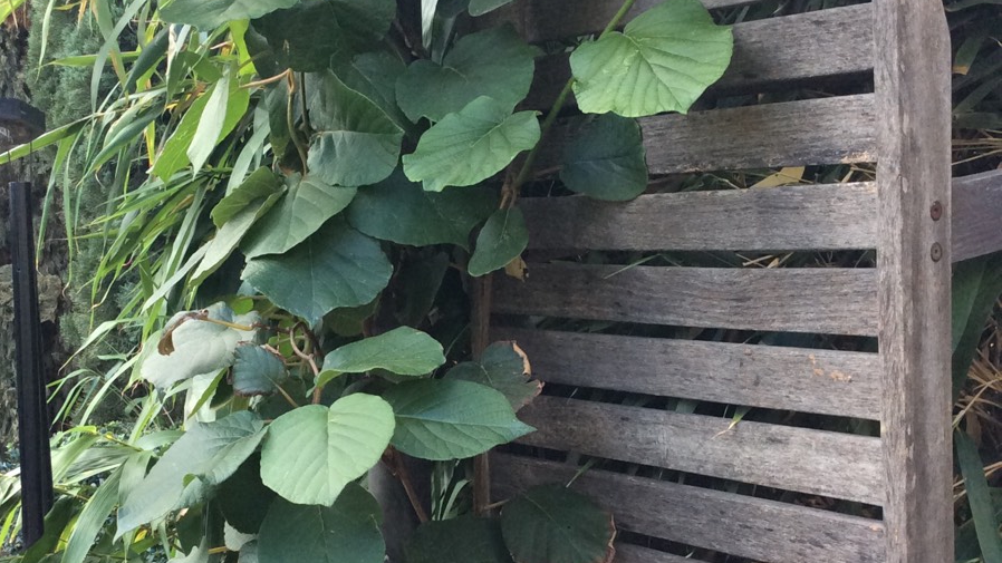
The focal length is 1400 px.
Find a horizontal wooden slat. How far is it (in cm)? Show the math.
Location: (715, 517)
Edge pixels: (491, 466), (882, 556)
Size in pixels = sqrt((882 - 491)^2 + (556 - 466)^2) = 401 px
Real size ≈ 37.6 cm
Depth = focal length * real size / size in pixels = 1400 * 37.6 / 401 = 131.3 cm
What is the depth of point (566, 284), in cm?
146.9
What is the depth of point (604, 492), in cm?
142.5
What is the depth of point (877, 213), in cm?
121.6
